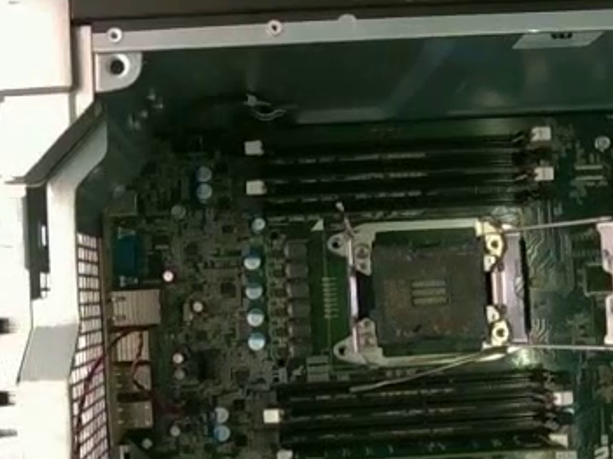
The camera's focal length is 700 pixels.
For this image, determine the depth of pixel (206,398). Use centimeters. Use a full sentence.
From where the picture was taken, pixel (206,398) is about 35.3 centimeters away.
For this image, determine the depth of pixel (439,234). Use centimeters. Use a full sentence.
From where the picture was taken, pixel (439,234) is about 36.8 centimeters away.
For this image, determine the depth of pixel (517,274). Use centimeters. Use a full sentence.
From where the picture was taken, pixel (517,274) is about 36.1 centimeters away.
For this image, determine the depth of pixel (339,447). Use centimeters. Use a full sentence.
From where the picture was taken, pixel (339,447) is about 35.4 centimeters away.
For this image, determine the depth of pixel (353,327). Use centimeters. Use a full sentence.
From where the picture was taken, pixel (353,327) is about 35.9 centimeters away.
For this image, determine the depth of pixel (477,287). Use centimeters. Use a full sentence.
From where the picture was taken, pixel (477,287) is about 36.6 centimeters away.
